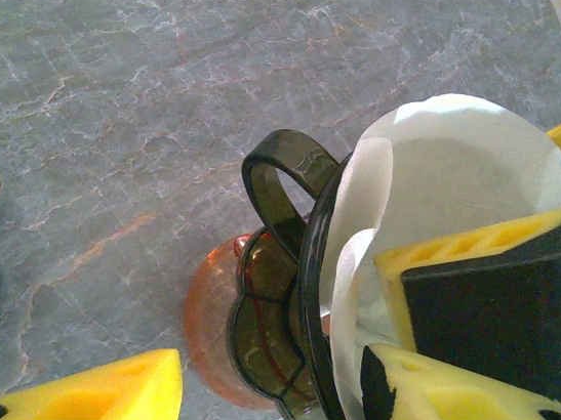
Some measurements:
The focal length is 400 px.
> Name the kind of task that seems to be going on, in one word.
Coffee-making
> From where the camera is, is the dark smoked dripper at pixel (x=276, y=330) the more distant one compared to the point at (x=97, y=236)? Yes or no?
No
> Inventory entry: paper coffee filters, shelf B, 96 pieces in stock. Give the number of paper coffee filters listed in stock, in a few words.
96 pieces
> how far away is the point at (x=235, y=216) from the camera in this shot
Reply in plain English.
264 mm or so.
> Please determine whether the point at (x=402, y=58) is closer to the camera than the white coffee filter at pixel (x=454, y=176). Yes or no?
No
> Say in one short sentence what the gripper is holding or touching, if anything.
The gripper appears to be touching the white paper filter.
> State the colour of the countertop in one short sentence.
The countertop is grey.
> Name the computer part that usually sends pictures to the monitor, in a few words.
The graphics card
